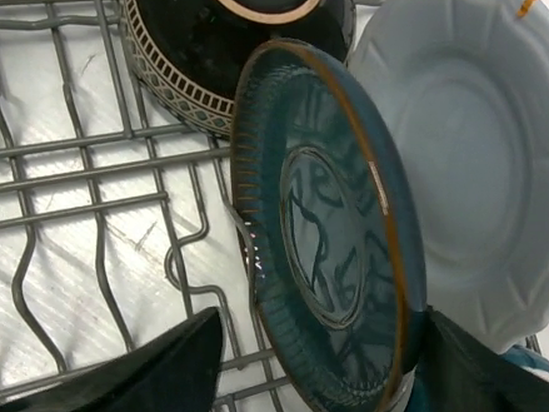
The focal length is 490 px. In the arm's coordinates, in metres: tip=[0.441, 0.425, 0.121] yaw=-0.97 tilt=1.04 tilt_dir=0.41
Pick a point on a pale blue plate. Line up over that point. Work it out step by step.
Pale blue plate: pixel (489, 149)
Going straight down, the gripper lands at: (276, 322)
Error right in the image ≈ 0.064 m
Error up in the image ≈ 0.062 m
Image right, in the arm's axes = (cos(yaw), sin(yaw)) = (cos(-0.97), sin(-0.97)) = (0.565, -0.825)
Image up, in the arm's axes = (-sin(yaw), cos(yaw)) = (0.825, 0.565)
Move = error right × image right + error up × image up = 0.064 × (0.565, -0.825) + 0.062 × (0.825, 0.565) = (0.087, -0.018) m
New position = tip + move = (0.441, 0.425) + (0.087, -0.018) = (0.528, 0.407) m
Distance to move = √(0.087² + (-0.018)²) = 0.089 m
Lined up already (within 0.02 m)? 0.089 ≥ 0.02, so no
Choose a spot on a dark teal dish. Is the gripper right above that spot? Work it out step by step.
Dark teal dish: pixel (328, 274)
Going straight down, the gripper lands at: (276, 322)
Error right in the image ≈ 0.012 m
Error up in the image ≈ 0.017 m
Image right, in the arm's axes = (cos(yaw), sin(yaw)) = (cos(-0.97), sin(-0.97)) = (0.565, -0.825)
Image up, in the arm's axes = (-sin(yaw), cos(yaw)) = (0.825, 0.565)
Move = error right × image right + error up × image up = 0.012 × (0.565, -0.825) + 0.017 × (0.825, 0.565) = (0.021, 0.000) m
New position = tip + move = (0.441, 0.425) + (0.021, 0.000) = (0.462, 0.425) m
Distance to move = √(0.021² + 0.000²) = 0.021 m
Lined up (within 0.02 m)? 0.021 ≥ 0.02, so no
